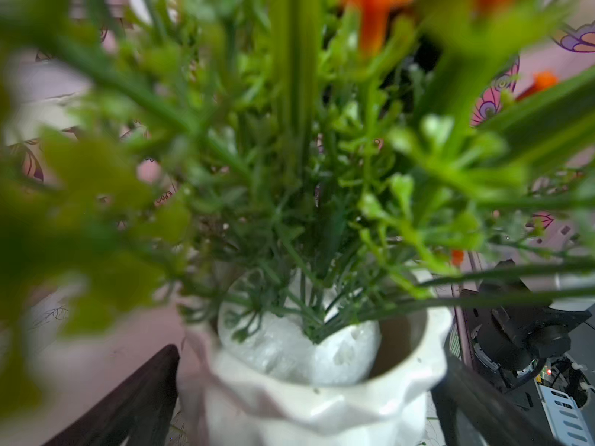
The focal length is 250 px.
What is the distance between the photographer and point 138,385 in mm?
71

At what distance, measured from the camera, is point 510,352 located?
32.6cm

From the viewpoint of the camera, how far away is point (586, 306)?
251 mm

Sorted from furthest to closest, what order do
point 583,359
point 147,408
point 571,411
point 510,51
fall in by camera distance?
point 583,359 > point 571,411 > point 147,408 > point 510,51

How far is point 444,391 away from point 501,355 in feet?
1.158

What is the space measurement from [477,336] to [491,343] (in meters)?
0.024

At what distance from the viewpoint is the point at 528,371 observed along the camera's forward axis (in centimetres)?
32.8

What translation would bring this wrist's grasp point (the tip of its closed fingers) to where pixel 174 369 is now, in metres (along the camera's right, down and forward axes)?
(-0.045, -0.002, -0.009)

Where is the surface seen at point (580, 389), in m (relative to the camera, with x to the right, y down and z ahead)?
(0.374, 0.206, 0.322)

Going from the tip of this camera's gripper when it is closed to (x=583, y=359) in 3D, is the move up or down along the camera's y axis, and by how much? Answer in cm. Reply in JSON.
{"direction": "down", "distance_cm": 13.6}

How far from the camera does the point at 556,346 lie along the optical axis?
272 millimetres

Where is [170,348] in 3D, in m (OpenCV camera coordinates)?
(-0.043, 0.040, 0.087)

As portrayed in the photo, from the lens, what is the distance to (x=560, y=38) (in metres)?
0.346

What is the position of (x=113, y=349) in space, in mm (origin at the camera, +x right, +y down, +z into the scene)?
(-232, 150, 328)

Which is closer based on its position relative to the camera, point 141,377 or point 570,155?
point 570,155

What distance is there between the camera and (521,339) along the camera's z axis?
0.987 feet

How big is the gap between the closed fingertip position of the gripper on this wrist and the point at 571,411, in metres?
0.433

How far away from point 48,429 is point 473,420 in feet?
1.275

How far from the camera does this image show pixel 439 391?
9.2 cm

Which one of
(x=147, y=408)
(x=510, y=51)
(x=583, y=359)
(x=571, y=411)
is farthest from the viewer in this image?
(x=583, y=359)

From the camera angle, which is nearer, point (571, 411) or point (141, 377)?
point (141, 377)

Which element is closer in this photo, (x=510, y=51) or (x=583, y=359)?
(x=510, y=51)

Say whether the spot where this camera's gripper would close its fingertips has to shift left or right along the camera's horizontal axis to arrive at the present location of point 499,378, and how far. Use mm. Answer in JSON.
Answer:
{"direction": "right", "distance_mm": 268}

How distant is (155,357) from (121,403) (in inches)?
0.62

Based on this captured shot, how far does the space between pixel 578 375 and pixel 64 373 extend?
2.172ft

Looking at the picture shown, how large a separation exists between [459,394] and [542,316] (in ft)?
0.933

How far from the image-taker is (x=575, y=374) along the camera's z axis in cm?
33.5
